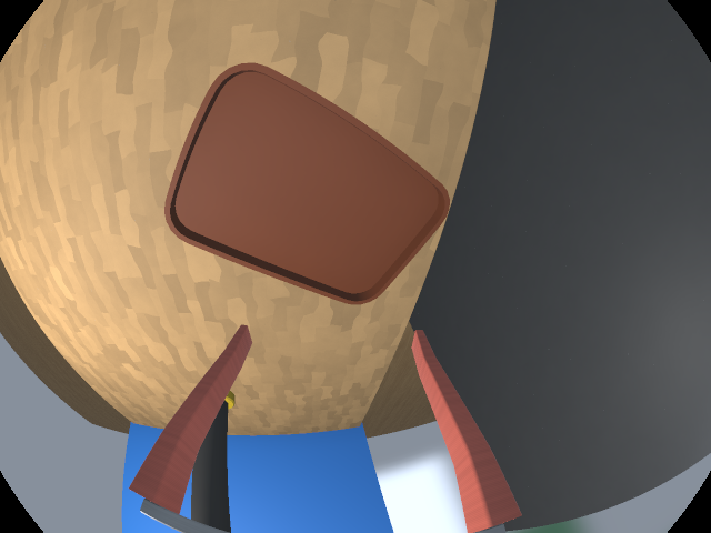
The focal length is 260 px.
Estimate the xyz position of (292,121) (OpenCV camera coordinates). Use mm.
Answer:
(-55, -127, 194)

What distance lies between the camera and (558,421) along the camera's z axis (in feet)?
1.213

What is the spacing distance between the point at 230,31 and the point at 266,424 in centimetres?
77.0

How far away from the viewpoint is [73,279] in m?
0.208

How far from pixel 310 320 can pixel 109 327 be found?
1.149ft

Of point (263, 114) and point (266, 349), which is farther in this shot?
point (266, 349)

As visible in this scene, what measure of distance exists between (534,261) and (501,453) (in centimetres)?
55.3

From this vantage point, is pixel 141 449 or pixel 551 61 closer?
pixel 551 61

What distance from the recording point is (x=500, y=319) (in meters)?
0.603

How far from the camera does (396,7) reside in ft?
0.467

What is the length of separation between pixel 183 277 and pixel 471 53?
1.338 ft

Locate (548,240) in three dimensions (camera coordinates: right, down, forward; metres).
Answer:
(0.428, -0.058, 0.453)

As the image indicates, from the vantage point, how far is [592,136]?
29.8 centimetres

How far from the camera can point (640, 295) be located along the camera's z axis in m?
0.236

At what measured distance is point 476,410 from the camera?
0.657m

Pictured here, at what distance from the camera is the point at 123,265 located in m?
0.227

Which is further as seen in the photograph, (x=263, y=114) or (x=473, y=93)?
(x=473, y=93)
